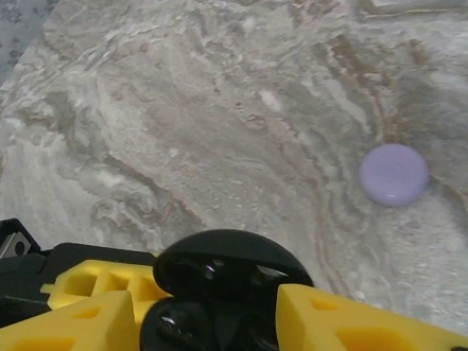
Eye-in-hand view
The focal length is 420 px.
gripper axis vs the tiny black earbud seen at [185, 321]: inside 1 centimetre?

no

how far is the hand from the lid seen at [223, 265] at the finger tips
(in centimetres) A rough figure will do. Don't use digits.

three centimetres

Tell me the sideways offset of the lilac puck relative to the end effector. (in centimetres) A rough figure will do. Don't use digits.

fifteen centimetres right

